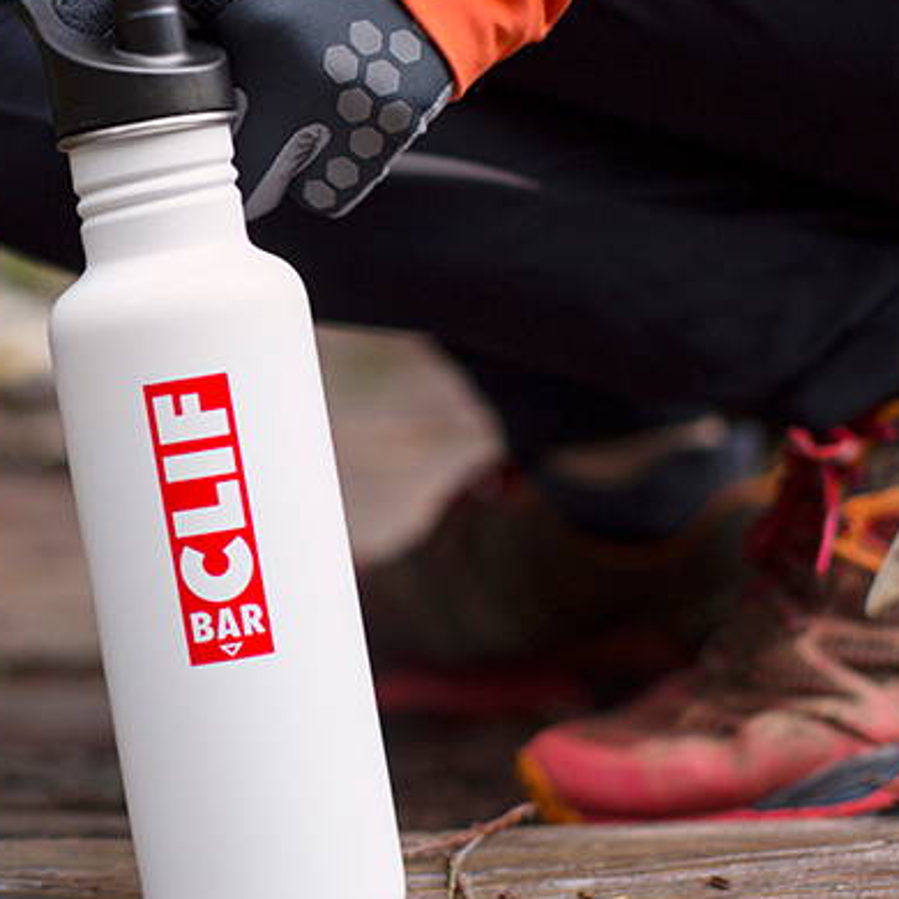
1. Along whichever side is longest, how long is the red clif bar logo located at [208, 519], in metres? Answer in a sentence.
The object referred to as the red clif bar logo located at [208, 519] is roughly 0.073 metres long.
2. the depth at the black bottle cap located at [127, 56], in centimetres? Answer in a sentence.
The estimated depth of the black bottle cap located at [127, 56] from the camera is 76.8 centimetres.
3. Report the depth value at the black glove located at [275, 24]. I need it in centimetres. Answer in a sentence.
The black glove located at [275, 24] is at a depth of 78.1 centimetres.
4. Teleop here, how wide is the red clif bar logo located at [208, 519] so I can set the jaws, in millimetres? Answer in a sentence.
For the red clif bar logo located at [208, 519], the width is 21 millimetres.
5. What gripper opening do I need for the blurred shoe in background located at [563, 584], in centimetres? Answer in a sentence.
The width of the blurred shoe in background located at [563, 584] is 10.0 centimetres.
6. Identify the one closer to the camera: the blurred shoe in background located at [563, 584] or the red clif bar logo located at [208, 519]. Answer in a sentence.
Looking at the blurred shoe in background located at [563, 584] and the red clif bar logo located at [208, 519], the camera sits closer to the red clif bar logo.
